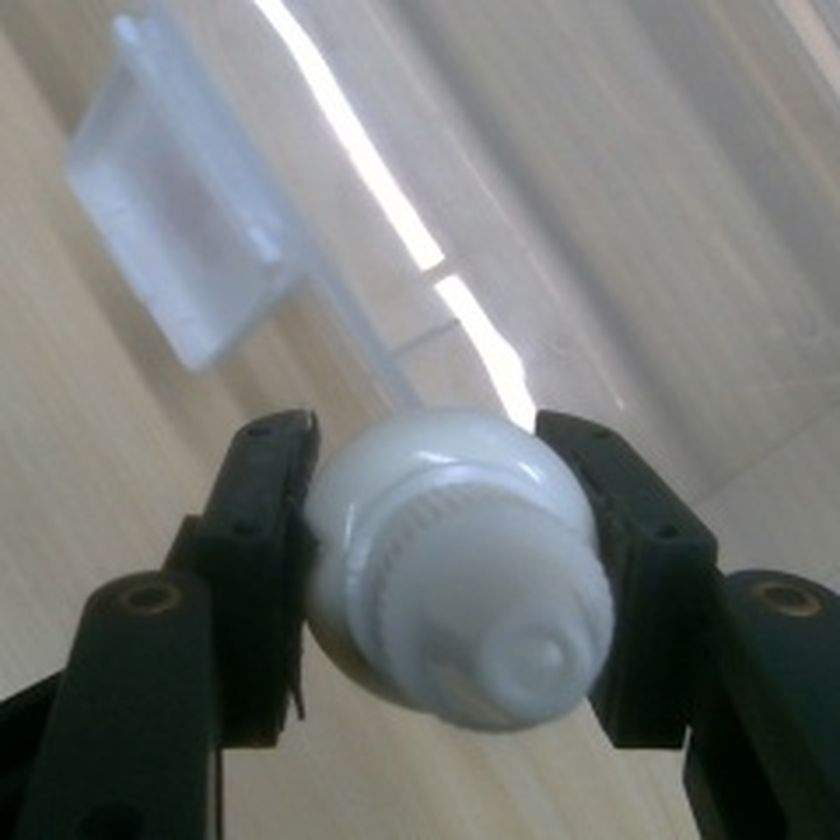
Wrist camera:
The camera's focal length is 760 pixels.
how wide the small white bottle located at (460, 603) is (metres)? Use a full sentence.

The physical width of the small white bottle located at (460, 603) comes out to 0.030 m.

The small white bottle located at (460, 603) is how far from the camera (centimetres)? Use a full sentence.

Relative to the camera, the small white bottle located at (460, 603) sits at a depth of 6.8 cm.

